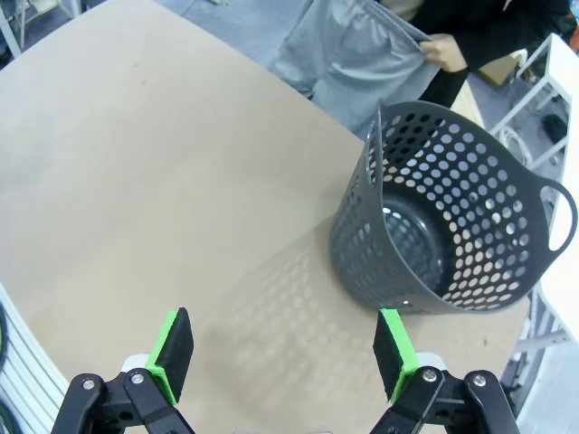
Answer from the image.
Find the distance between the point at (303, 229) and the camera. About 46.7 centimetres.
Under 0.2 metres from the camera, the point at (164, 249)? No.
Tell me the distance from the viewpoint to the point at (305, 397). About 38.4 centimetres.
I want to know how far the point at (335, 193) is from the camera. About 49.8 centimetres.
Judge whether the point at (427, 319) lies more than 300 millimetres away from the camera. Yes.
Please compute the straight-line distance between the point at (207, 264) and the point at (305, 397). About 21.7 centimetres.
